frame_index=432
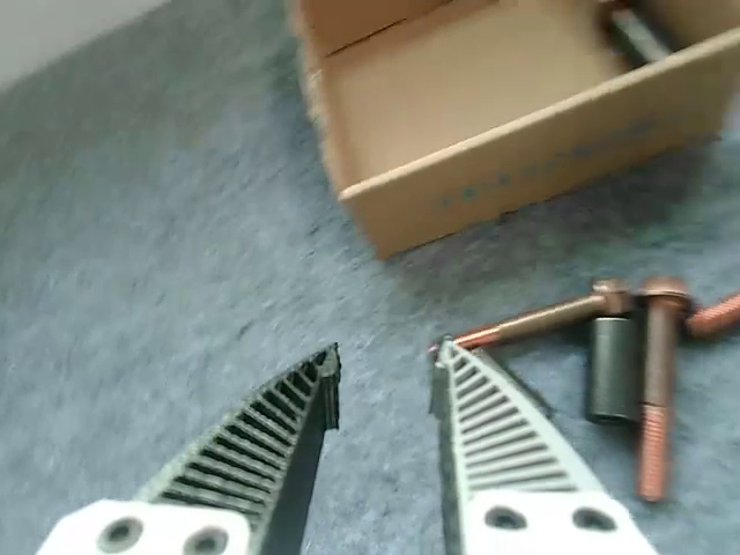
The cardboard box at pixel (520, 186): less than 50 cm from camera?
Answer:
yes
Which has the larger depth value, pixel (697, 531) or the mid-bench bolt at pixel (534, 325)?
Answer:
mid-bench bolt at pixel (534, 325)
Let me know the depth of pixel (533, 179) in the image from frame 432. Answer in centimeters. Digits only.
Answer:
20.7
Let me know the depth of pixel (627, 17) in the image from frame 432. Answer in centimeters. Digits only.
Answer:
23.3
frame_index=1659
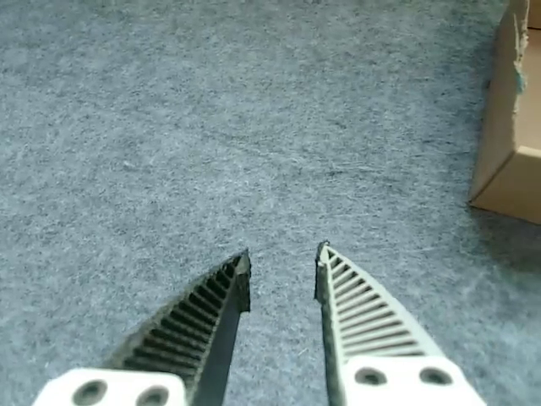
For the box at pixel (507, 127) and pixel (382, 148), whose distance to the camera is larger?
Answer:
pixel (382, 148)
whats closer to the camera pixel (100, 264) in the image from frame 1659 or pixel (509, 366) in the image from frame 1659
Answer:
pixel (509, 366) in the image from frame 1659
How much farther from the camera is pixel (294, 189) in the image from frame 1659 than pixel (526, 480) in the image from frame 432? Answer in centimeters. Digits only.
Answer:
13.5
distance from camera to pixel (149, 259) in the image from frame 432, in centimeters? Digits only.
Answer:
29.0
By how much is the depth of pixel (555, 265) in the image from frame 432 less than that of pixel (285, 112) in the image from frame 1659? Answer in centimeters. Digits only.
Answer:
3.4
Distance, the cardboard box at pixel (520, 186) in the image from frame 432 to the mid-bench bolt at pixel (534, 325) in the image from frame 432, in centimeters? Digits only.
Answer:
5.6
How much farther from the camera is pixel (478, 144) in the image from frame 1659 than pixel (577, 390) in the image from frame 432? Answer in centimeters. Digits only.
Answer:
3.3
